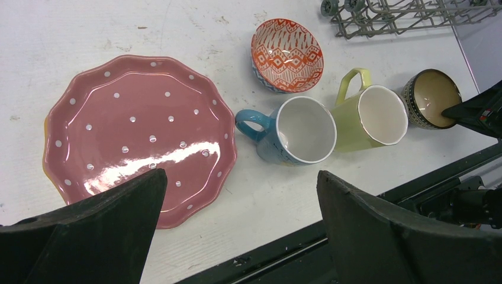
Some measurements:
If the wrist turned the camera toward the pink white-dotted scalloped plate at (140, 118), would it be turning left or right? -> Left
If a crop mistakenly cut the pink white-dotted scalloped plate at (140, 118) out of the photo, which half was kept, left or right? -> Right
